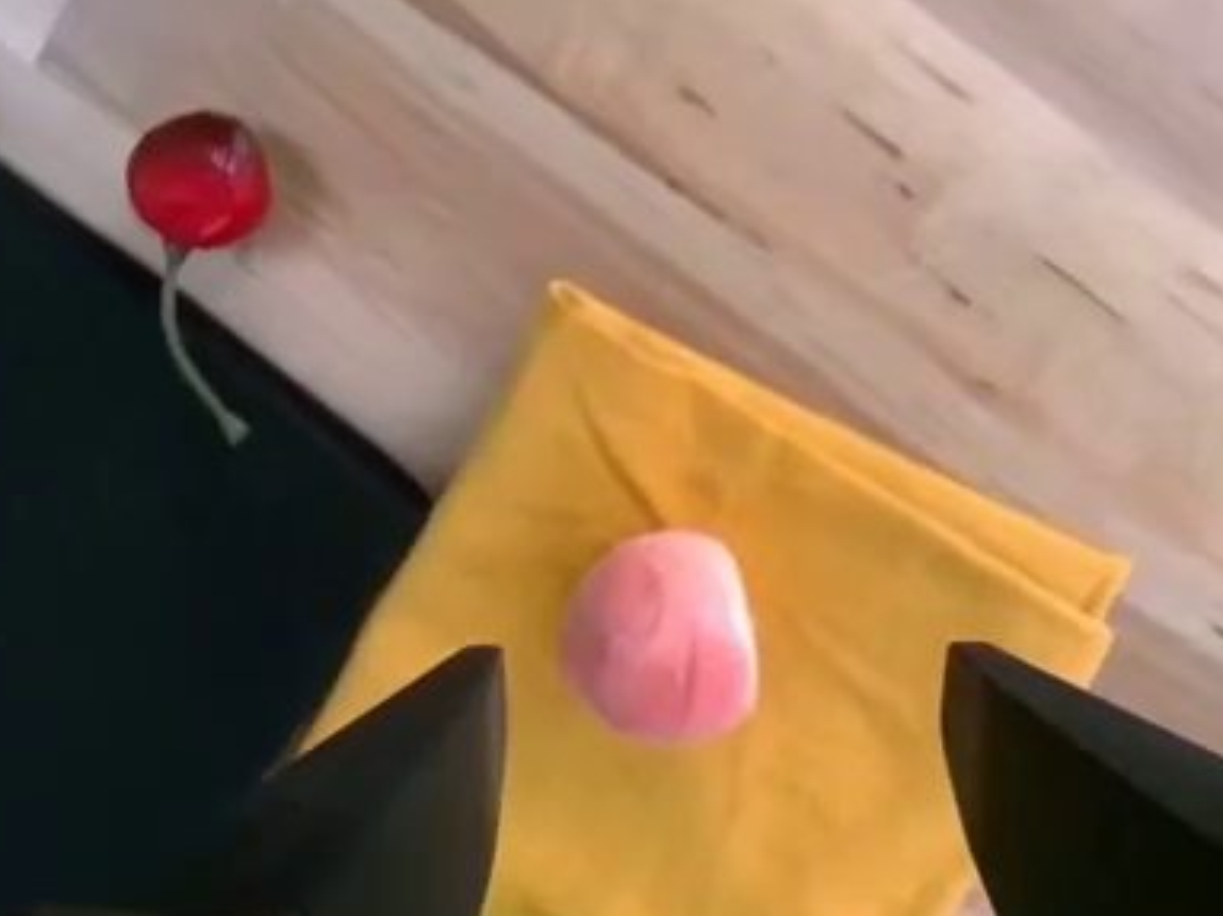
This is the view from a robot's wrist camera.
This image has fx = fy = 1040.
- Does dragging the red cherry near 196,173 leftward take it away from the middle of the image?
1. no
2. yes
- 2
- If the robot turns its camera a little to the left, does the red cherry near 196,173 move toward the middle of the view?
1. no
2. yes
- 2
